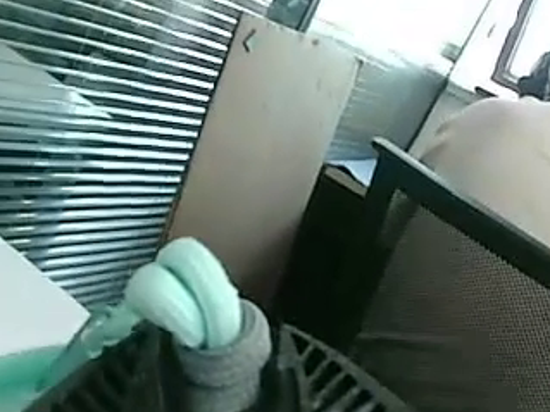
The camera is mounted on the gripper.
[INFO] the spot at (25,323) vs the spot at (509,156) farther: the spot at (509,156)
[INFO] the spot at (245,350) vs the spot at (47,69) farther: the spot at (47,69)
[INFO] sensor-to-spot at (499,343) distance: 0.76 m
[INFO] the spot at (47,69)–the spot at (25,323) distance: 0.56 m
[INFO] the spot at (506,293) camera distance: 0.75 m
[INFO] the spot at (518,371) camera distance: 0.75 m
